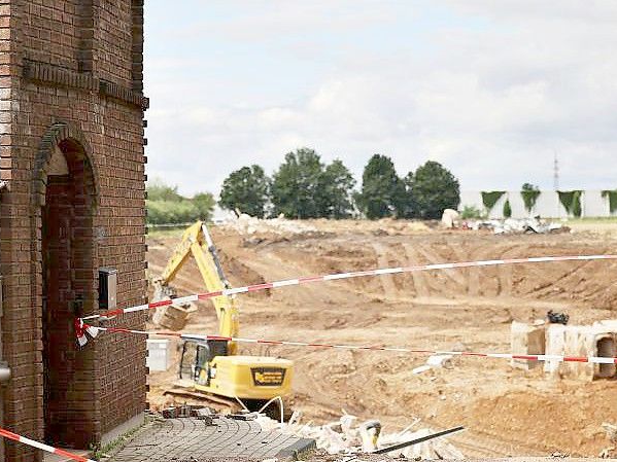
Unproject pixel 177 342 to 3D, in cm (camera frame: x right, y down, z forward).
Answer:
(-346, 295, 2700)

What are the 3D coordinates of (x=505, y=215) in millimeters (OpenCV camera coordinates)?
(13680, -1074, 70412)

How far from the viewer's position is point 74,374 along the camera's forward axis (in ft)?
31.6

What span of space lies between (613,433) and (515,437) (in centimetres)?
182

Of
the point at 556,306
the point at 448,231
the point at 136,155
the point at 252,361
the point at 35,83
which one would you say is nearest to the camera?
the point at 35,83

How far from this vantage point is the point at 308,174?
64890mm

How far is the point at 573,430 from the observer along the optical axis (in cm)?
1907

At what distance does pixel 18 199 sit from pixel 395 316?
988 inches

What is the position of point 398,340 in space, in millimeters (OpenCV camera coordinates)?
(2577, 3140, 29186)

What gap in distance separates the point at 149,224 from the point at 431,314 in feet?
82.4

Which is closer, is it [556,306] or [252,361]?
[252,361]

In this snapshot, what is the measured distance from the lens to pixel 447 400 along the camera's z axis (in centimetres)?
2115

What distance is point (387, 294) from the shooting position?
121 ft

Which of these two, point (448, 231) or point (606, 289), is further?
point (448, 231)

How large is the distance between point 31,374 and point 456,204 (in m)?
58.7

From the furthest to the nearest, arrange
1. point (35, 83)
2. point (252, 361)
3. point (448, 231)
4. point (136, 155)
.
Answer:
1. point (448, 231)
2. point (252, 361)
3. point (136, 155)
4. point (35, 83)

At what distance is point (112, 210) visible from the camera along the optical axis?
1018 cm

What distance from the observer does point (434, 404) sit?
69.4ft

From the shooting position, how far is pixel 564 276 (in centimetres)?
3718

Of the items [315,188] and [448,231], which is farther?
[315,188]

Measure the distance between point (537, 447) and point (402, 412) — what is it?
3432mm

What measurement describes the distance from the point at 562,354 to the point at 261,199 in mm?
44252

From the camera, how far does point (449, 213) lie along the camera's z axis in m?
60.8
